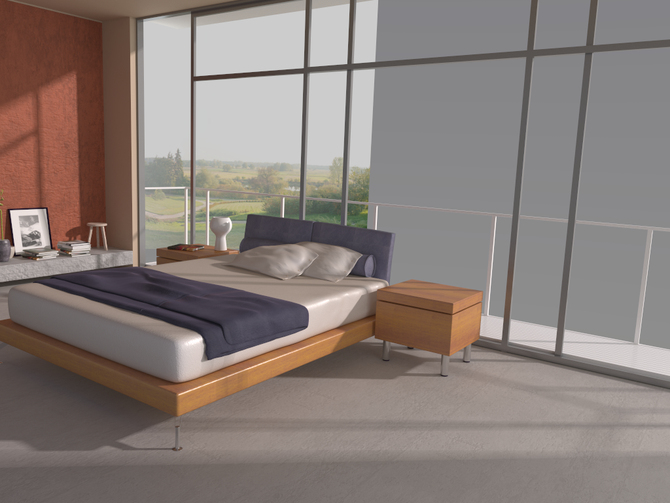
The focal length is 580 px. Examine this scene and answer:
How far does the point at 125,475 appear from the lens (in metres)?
2.76

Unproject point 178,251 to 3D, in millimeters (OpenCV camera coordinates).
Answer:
(-1565, -3, 5820)

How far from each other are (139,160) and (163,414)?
475cm

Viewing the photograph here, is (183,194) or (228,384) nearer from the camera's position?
(228,384)

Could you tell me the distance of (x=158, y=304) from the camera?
11.8ft

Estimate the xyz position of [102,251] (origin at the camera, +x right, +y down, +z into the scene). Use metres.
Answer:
(-2.94, 0.00, 7.34)

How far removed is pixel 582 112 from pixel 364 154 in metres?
21.5

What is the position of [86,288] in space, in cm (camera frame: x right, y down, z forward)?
(-172, 25, 400)

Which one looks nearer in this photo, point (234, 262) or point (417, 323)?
point (417, 323)

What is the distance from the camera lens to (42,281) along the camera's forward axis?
165 inches

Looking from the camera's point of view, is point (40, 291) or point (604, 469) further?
point (40, 291)

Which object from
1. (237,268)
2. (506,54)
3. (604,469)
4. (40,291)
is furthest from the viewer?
(237,268)

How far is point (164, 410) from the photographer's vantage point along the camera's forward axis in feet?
9.95

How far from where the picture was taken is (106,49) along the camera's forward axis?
24.3 feet

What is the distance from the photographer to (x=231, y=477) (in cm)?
278

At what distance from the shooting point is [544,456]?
311cm

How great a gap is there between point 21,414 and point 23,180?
14.3 ft

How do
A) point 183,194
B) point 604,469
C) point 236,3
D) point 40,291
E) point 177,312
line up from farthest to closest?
1. point 183,194
2. point 236,3
3. point 40,291
4. point 177,312
5. point 604,469

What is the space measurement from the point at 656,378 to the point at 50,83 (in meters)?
7.02

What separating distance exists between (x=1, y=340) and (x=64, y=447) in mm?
1444

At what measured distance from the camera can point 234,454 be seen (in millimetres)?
2991

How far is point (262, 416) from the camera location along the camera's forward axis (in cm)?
344

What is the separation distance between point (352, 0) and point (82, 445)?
435 cm
